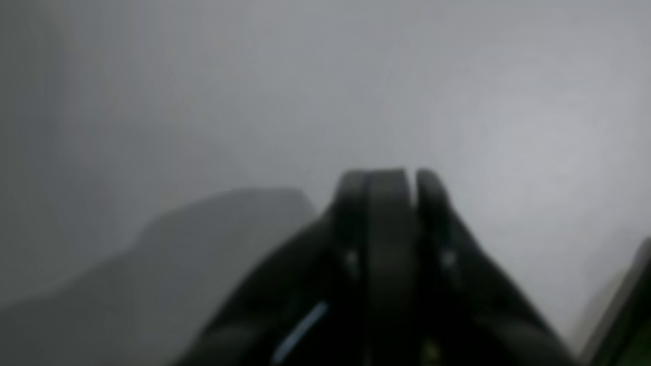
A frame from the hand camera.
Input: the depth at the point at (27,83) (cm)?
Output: 13.9
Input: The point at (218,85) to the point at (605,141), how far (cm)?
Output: 9.5
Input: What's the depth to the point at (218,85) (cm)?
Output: 14.3
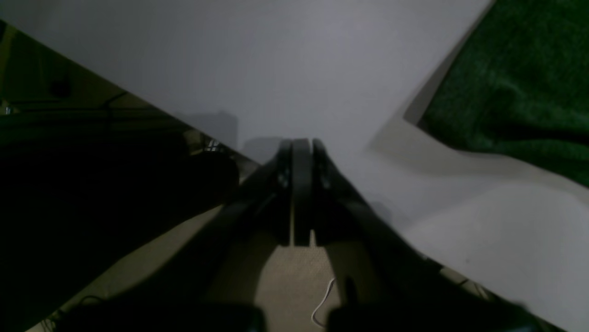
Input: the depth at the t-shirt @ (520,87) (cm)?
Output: 12.7
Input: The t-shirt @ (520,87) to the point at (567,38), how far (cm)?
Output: 3.2
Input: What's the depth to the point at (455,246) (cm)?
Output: 15.0
